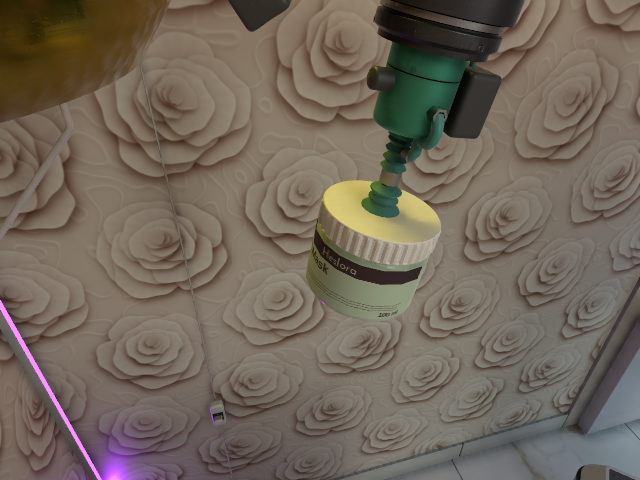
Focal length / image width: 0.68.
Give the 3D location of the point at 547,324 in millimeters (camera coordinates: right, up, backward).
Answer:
(584, -217, -1124)

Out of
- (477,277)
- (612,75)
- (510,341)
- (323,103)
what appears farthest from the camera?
(510,341)

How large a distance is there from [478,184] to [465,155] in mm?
74

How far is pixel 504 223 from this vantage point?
2.878 ft

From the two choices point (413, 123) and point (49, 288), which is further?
point (49, 288)

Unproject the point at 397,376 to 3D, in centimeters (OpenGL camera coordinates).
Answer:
(19.0, -33.4, -107.3)

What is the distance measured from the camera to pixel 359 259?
10.09 inches

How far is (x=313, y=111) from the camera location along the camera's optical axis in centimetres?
64.1

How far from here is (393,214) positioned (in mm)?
270

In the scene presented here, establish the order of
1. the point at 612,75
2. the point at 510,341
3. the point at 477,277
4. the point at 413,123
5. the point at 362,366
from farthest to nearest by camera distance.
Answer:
the point at 510,341 > the point at 362,366 > the point at 477,277 > the point at 612,75 > the point at 413,123

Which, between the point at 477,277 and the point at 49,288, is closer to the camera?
the point at 49,288

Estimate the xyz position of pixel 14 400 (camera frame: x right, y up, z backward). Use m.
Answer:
(-0.485, -0.255, -0.696)

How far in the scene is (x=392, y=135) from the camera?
246mm

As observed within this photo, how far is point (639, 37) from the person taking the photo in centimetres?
72.1

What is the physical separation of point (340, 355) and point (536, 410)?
2.659ft

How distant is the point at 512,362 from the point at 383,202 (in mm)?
1093

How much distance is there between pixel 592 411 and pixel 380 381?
0.829 metres

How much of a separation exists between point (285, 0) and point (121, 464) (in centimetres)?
107.5

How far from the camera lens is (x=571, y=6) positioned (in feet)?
2.159

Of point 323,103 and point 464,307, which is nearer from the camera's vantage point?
point 323,103

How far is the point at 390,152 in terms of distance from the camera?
0.830ft

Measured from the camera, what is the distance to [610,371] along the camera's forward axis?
1.313 m

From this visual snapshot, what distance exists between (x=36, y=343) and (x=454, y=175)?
2.527ft
